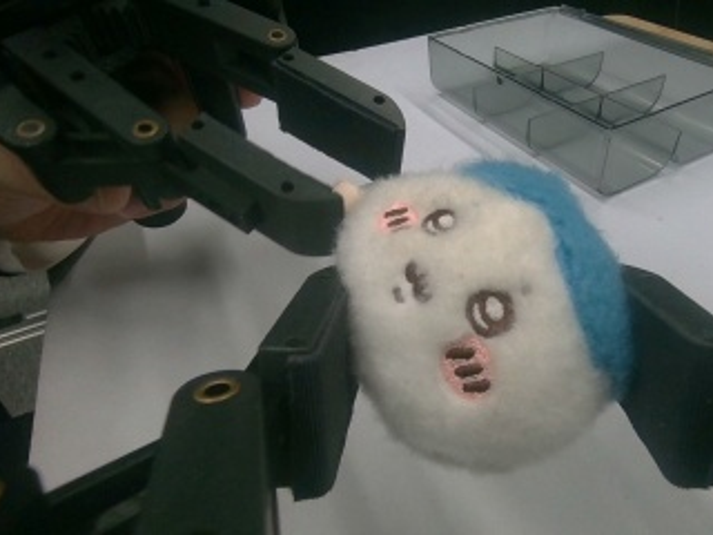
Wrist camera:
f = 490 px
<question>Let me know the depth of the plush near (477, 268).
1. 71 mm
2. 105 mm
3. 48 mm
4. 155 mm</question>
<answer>1</answer>
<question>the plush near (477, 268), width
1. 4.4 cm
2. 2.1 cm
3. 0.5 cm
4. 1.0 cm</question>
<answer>1</answer>
